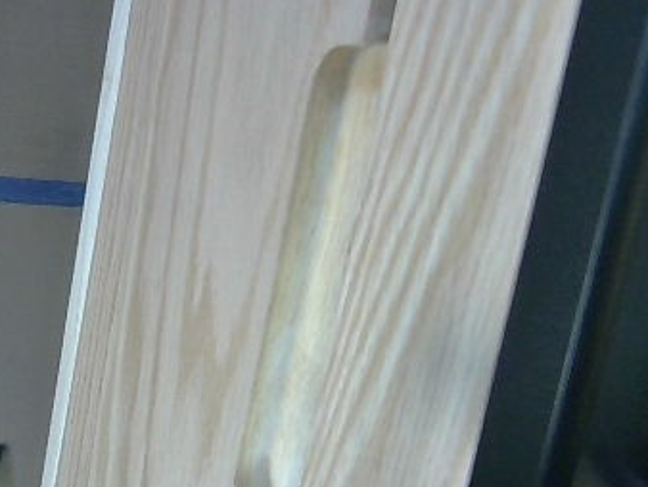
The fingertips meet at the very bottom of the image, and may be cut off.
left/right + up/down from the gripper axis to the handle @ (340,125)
0.02 m to the right, then 0.06 m up.
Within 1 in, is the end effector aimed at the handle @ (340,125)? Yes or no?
no
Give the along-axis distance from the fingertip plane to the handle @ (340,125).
Approx. 0.07 m.
